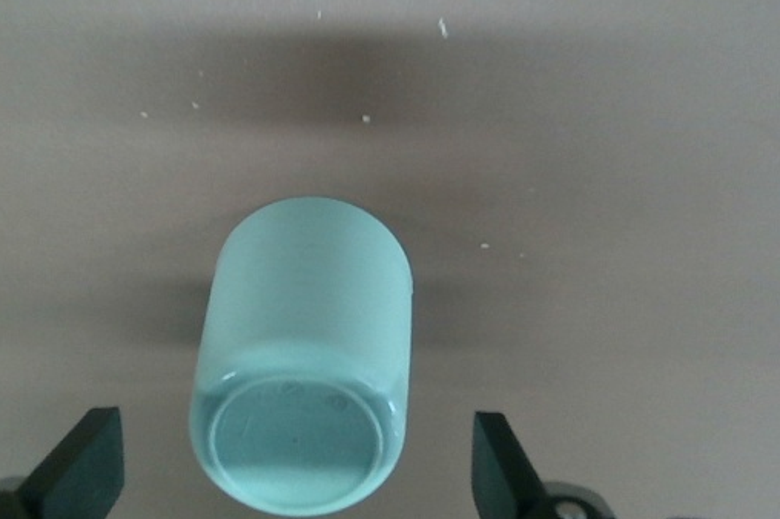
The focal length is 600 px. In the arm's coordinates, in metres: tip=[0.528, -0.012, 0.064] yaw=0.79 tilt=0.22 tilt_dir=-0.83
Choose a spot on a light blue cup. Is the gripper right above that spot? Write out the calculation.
Light blue cup: at (300, 392)
Spot straight below the gripper: (304, 425)
Error right in the image ≈ 0.001 m
Error up in the image ≈ 0.021 m
Image right, in the arm's axes = (cos(yaw), sin(yaw)) = (cos(0.79), sin(0.79)) = (0.704, 0.710)
Image up, in the arm's axes = (-sin(yaw), cos(yaw)) = (-0.710, 0.704)
Move = error right × image right + error up × image up = 0.001 × (0.704, 0.710) + 0.021 × (-0.710, 0.704) = (-0.014, 0.015) m
Goal = tip + move = (0.528, -0.012) + (-0.014, 0.015) = (0.514, 0.003) m
Distance to move = √((-0.014)² + 0.015²) = 0.021 m
Lined up (within 0.02 m)? 0.021 ≥ 0.02, so no
